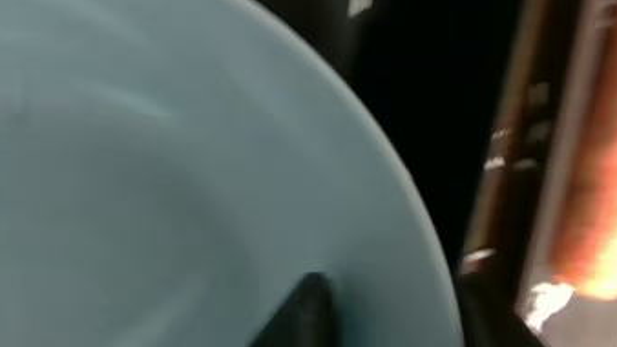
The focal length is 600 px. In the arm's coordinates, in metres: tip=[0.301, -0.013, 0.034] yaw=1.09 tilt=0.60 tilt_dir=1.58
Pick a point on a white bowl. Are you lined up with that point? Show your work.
White bowl: at (83, 130)
Going straight down, the gripper lands at: (291, 212)
Error right in the picture: about -0.040 m
Error up in the picture: about 0.027 m
Picture right, in the arm's axes = (cos(yaw), sin(yaw)) = (cos(1.09), sin(1.09)) = (0.462, 0.887)
Picture up, in the arm's axes = (-sin(yaw), cos(yaw)) = (-0.887, 0.462)
Move = error right * picture right + error up * picture up = -0.040 * (0.462, 0.887) + 0.027 * (-0.887, 0.462) = (-0.042, -0.023) m
Goal = tip + move = (0.301, -0.013) + (-0.042, -0.023) = (0.259, -0.036) m
Length of the move = sqrt((-0.042)^2 + (-0.023)^2) = 0.048 m
Lined up (within 0.02 m)? 0.048 >= 0.02, so no
